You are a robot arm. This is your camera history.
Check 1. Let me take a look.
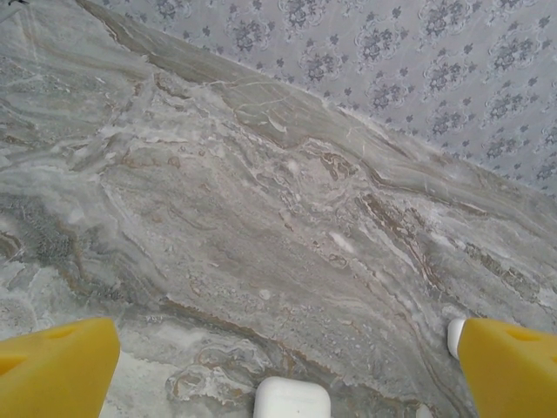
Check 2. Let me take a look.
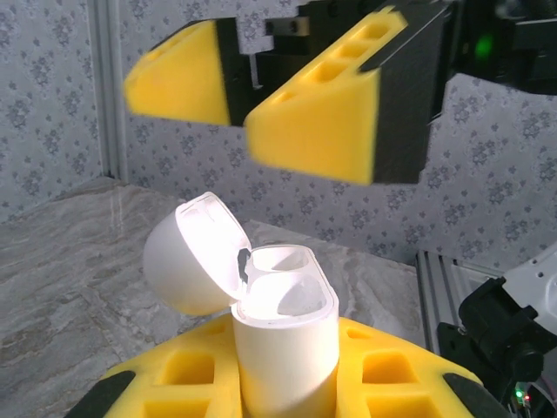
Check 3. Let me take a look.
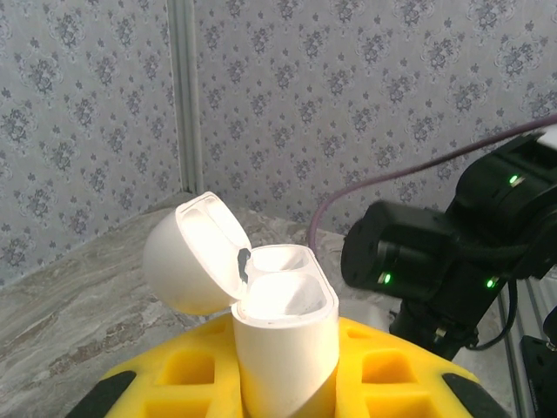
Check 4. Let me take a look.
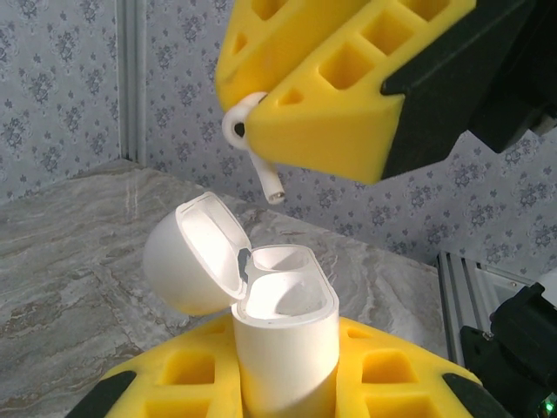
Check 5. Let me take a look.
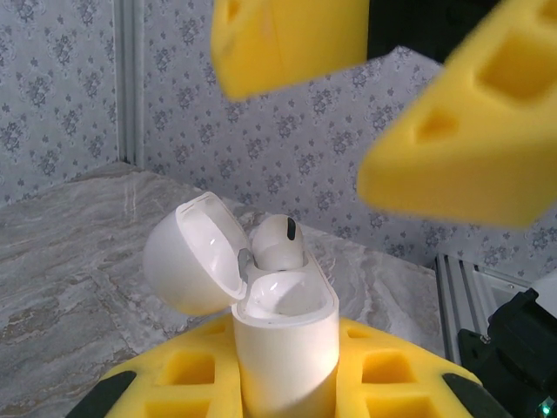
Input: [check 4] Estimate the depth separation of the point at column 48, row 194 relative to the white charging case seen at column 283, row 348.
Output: Close to 53.1 centimetres.
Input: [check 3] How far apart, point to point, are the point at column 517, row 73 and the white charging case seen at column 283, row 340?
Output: ~66.9 centimetres
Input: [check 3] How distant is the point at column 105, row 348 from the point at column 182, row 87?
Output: About 58.8 centimetres apart.
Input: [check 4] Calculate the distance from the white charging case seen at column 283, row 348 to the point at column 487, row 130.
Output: approx 10.6 centimetres
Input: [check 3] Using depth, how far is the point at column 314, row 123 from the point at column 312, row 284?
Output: Looks like 68.1 centimetres.
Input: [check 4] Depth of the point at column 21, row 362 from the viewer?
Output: Around 33.5 centimetres.
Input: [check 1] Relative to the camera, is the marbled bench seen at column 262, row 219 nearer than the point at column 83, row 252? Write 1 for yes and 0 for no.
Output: 0
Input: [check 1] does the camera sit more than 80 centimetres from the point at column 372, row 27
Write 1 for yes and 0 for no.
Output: 0
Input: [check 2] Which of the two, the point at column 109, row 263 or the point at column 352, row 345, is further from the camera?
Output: The point at column 109, row 263 is further away.
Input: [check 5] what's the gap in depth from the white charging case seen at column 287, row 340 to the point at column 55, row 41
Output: 51.2 centimetres more distance.
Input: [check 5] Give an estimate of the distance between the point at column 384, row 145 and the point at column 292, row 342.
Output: Close to 3.8 centimetres.
